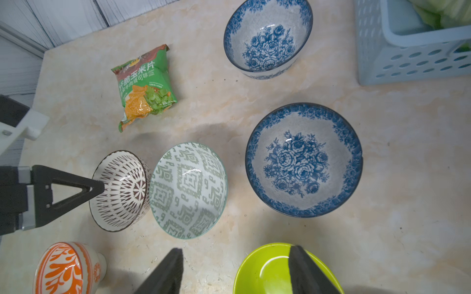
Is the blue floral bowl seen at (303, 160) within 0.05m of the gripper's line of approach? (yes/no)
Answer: no
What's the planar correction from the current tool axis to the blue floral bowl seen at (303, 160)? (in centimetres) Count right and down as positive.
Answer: (9.3, 2.0)
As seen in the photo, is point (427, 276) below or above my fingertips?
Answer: below
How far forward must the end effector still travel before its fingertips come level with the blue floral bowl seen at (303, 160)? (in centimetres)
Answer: 13.5
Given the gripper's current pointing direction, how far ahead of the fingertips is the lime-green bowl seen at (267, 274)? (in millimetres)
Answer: 62
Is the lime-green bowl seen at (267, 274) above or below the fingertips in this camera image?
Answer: below
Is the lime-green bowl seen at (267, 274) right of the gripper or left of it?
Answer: right
